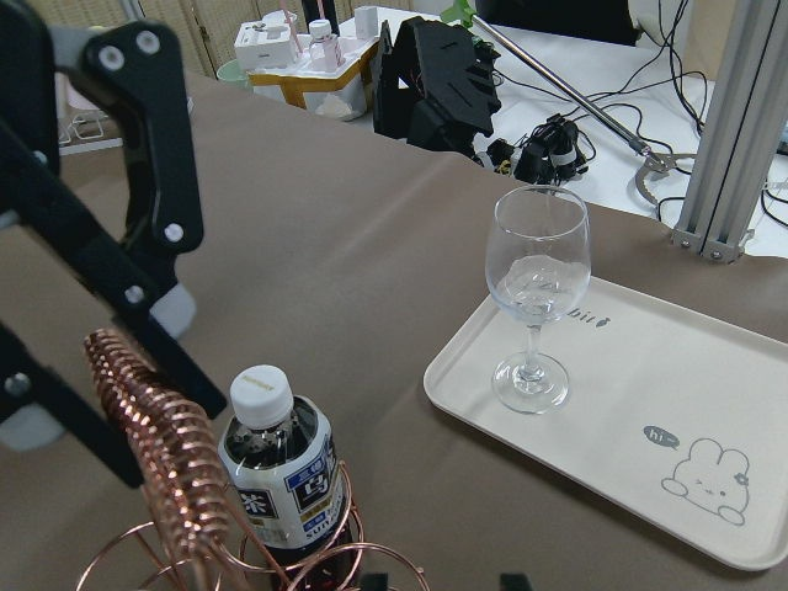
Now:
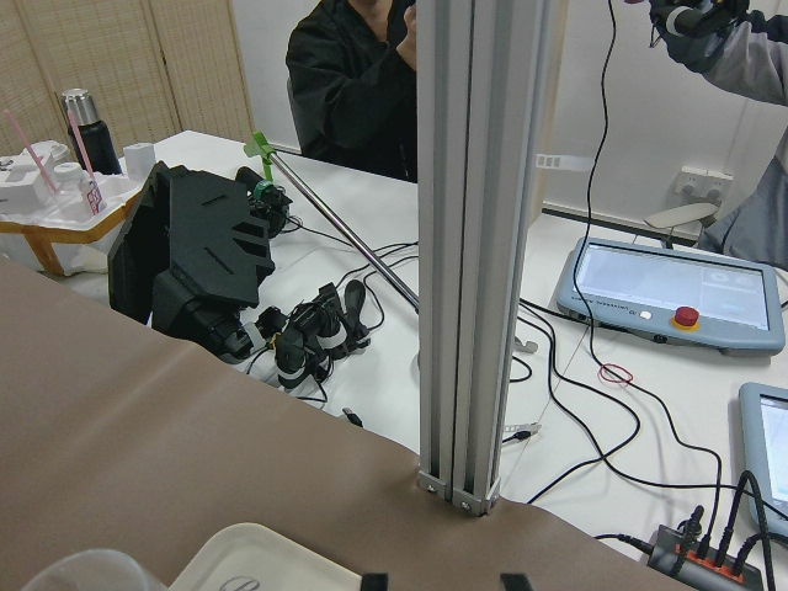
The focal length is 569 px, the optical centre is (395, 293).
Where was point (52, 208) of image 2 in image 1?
[302, 62]
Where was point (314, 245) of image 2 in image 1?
[518, 97]
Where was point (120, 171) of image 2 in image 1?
[341, 35]
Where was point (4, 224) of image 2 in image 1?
[265, 77]
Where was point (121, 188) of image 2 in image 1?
[353, 46]
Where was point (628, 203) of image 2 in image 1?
out of view
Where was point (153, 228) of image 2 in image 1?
[396, 72]
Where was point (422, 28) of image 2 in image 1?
out of view
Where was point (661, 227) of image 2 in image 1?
out of view
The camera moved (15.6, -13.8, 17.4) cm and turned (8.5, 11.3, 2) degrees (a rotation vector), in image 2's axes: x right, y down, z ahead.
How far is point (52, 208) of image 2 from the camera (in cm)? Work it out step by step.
Match in image 1: (302, 62)
Lens distortion: small
Corrected for the turn = (302, 62) rotated by (-8.5, -11.3, -2) degrees = (182, 151)
Parallax in x = 182 - 52 = 130 px
Pixels from centre = 182 - 395 = -213 px
Depth = (focal length * move right - pixels from centre * move ahead) / parallax = (569 * 15.6 - (-213) * 17.4) / 130 = (8876.4 - (-3706.2)) / 130 = 12582.6 / 130 = 96.8 cm
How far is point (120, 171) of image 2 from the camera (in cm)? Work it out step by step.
Match in image 1: (341, 35)
Lens distortion: small
Corrected for the turn = (341, 35) rotated by (-8.5, -11.3, -2) degrees = (223, 127)
Parallax in x = 223 - 120 = 103 px
Pixels from centre = 223 - 395 = -172 px
Depth = (focal length * move right - pixels from centre * move ahead) / parallax = (569 * 15.6 - (-172) * 17.4) / 103 = (8876.4 - (-2992.8)) / 103 = 11869.2 / 103 = 115.2 cm
